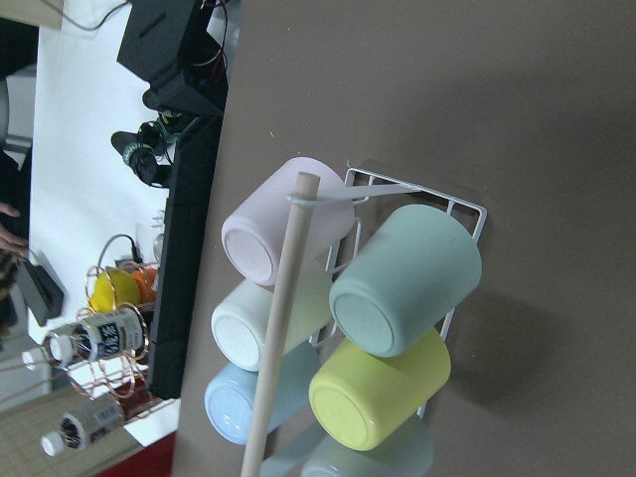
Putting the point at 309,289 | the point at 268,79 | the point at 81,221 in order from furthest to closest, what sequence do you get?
1. the point at 81,221
2. the point at 268,79
3. the point at 309,289

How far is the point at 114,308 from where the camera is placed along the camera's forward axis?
701 mm

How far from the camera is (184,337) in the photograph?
0.62m

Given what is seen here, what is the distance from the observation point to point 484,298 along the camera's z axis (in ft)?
1.27

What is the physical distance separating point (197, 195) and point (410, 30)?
0.30 m

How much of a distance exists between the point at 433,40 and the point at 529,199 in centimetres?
15.4

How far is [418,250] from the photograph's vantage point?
0.915ft

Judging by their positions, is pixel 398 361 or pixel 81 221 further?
pixel 81 221

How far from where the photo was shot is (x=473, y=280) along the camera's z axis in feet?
0.98

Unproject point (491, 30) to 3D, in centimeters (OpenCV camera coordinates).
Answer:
(13.5, -16.5, 36.0)

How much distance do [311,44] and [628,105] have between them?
280 millimetres

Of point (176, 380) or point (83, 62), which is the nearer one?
point (176, 380)

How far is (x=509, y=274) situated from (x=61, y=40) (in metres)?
0.94

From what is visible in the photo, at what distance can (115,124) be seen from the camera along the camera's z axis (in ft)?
2.71

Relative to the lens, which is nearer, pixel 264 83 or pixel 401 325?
pixel 401 325

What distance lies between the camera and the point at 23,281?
107.2 cm

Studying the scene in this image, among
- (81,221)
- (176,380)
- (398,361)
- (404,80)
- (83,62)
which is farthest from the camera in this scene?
(81,221)

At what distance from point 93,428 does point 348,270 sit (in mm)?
619

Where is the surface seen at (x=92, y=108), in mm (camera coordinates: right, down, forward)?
(-422, -248, 864)

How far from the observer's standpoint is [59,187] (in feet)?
3.19

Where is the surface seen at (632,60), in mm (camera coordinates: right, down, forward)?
(213, -123, 311)

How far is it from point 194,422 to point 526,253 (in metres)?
0.50

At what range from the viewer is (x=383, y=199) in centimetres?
43.1
